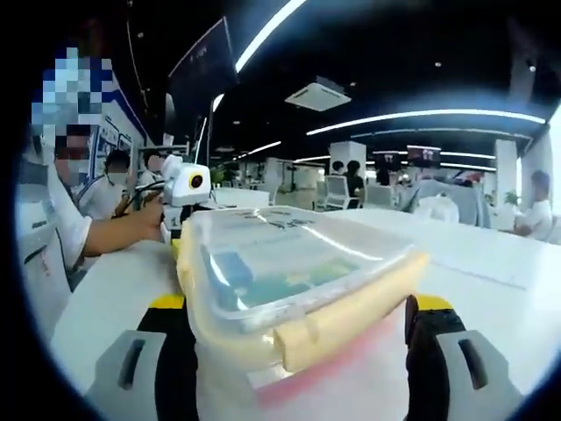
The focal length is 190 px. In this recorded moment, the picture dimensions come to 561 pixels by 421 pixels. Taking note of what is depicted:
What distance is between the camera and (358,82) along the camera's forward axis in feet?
8.30

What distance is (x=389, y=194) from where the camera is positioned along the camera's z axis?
2.51 m

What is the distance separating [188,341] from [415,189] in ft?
4.12

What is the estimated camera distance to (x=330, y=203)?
10.003 ft

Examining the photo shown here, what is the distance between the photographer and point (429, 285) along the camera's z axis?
205 millimetres

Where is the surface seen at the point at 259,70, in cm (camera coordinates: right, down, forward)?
(-63.2, -234.1, 232.3)

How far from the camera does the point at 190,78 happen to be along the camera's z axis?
61.3 centimetres

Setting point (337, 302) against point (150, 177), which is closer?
point (337, 302)

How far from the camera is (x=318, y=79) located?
2490 mm

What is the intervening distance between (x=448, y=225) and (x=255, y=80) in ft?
11.26

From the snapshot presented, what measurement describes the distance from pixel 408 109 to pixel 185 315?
177.45 inches

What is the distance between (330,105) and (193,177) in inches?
152.23

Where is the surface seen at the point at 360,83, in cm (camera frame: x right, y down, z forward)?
(110.2, -231.5, 258.0)

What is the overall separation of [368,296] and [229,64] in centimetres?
79.6

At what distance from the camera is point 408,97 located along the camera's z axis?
2627 millimetres

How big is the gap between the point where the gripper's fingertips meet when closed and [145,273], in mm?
265

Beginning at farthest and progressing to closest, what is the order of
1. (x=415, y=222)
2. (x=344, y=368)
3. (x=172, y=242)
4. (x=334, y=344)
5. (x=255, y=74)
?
(x=255, y=74), (x=415, y=222), (x=172, y=242), (x=344, y=368), (x=334, y=344)

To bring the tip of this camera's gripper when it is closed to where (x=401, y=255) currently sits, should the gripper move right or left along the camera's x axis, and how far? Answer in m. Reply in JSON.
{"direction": "right", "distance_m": 0.062}

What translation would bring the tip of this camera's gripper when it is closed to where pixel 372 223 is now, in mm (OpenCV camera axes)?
(246, -23, 489)

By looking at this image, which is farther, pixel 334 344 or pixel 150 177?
pixel 150 177

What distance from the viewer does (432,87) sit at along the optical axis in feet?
6.63

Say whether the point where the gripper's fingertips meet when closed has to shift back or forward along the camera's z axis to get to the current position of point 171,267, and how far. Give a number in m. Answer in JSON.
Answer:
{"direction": "forward", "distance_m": 0.111}

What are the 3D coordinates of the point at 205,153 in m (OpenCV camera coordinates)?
(-0.439, -0.288, 0.766)

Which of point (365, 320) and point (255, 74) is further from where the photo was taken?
point (255, 74)

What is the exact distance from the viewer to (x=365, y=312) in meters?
0.08

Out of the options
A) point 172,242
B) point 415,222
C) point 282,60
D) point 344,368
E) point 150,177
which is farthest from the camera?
point 282,60

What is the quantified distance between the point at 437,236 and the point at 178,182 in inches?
25.43
